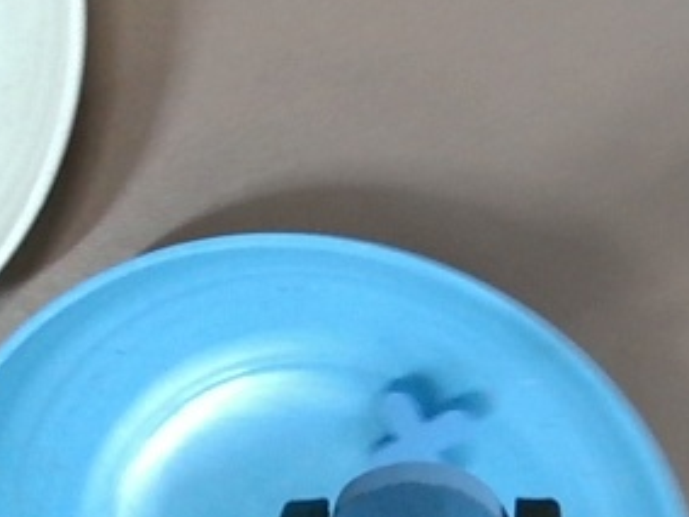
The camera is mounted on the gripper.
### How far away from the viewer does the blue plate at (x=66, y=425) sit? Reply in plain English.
The blue plate at (x=66, y=425) is at a depth of 26.3 cm.

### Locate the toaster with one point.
I don't see the toaster anywhere in the frame.

